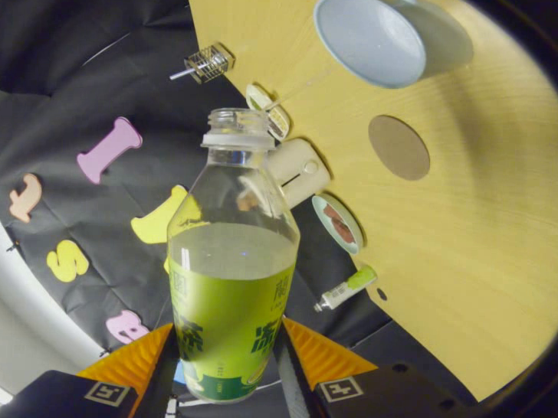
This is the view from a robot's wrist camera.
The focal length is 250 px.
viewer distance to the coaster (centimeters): 33.2
